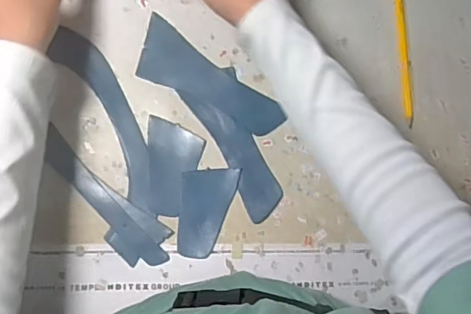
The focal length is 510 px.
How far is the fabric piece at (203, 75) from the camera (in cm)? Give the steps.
Edge pixels: (147, 30), (280, 126)
True size ≈ 15.1 cm
Size in pixels = √((280 - 147)² + (126 - 30)²) = 164 px
Depth = focal length × true size / size in pixels = 510 × 15.1 / 164 = 47.0 cm
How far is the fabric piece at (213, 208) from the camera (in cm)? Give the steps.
Edge pixels: (211, 169), (204, 258)
True size ≈ 8.1 cm
Size in pixels = √((211 - 204)² + (258 - 169)²) = 89 px
Depth = focal length × true size / size in pixels = 510 × 8.1 / 89 = 46.4 cm
